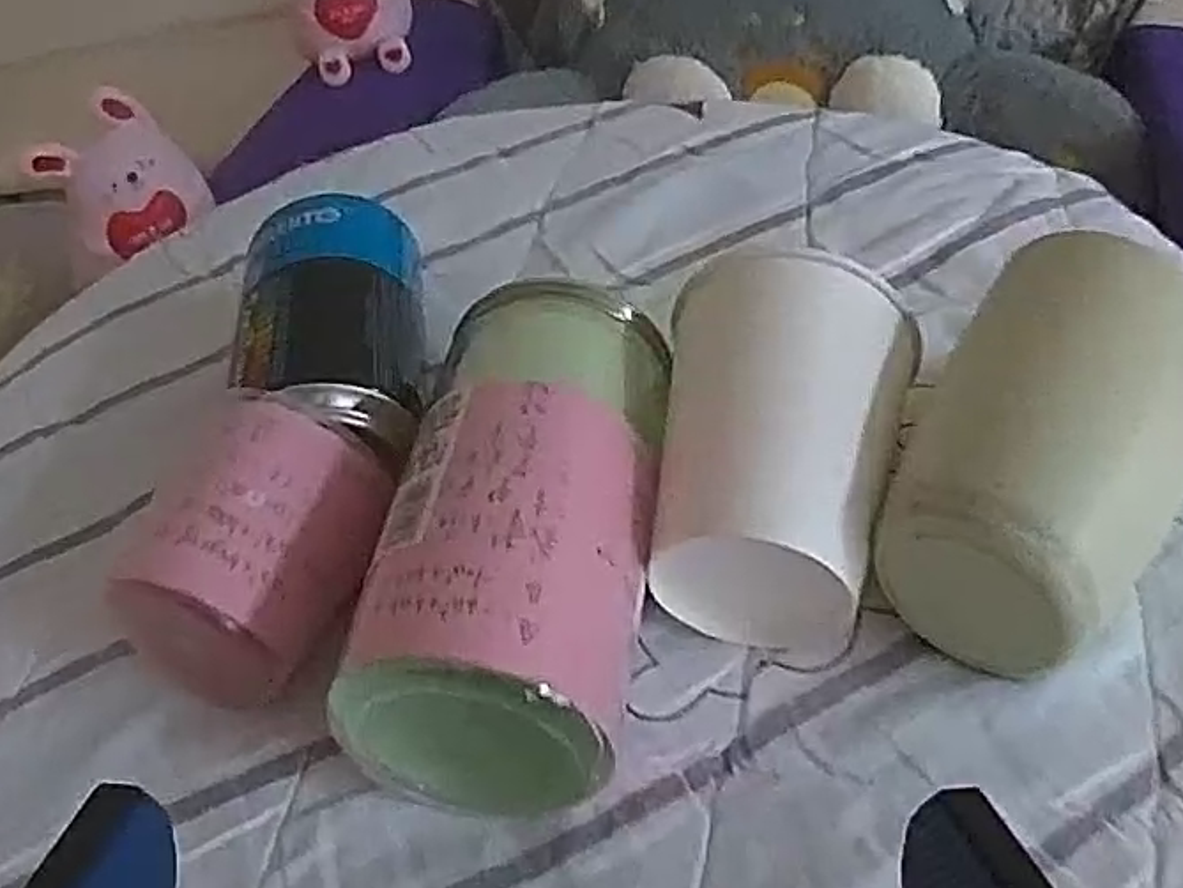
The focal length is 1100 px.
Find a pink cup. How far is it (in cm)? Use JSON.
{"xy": [246, 561], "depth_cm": 27.4}
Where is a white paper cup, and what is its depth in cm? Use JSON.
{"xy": [796, 354], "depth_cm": 26.8}
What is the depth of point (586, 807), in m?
0.261
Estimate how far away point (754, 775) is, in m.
0.258
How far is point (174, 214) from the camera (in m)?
0.696
